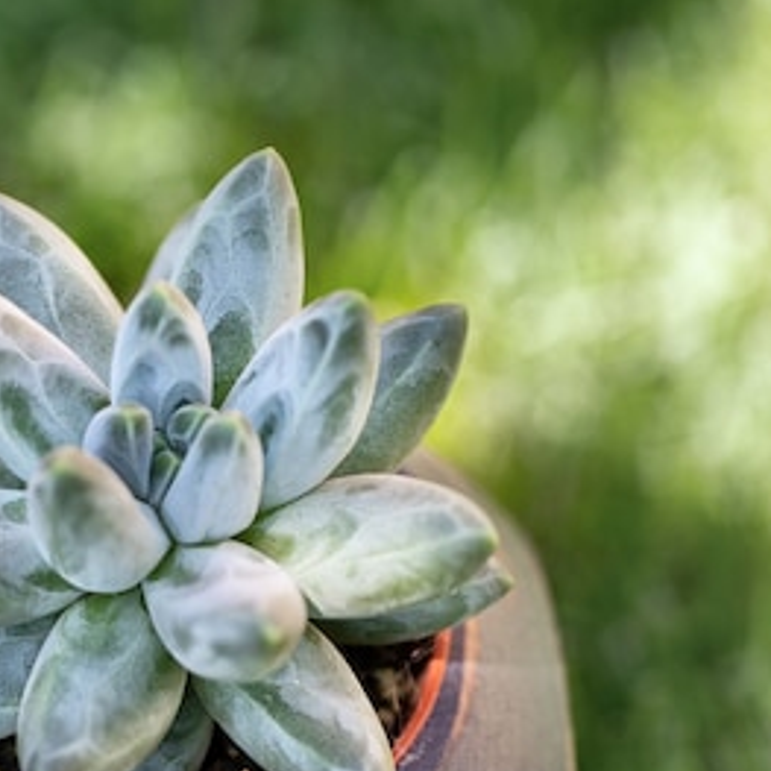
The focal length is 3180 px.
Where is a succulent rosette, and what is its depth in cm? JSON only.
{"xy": [162, 505], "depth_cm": 26.5}
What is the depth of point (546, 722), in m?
0.292
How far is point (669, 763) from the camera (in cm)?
38.0
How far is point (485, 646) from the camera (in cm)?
28.7
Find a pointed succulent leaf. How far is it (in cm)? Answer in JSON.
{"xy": [238, 259], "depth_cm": 27.3}
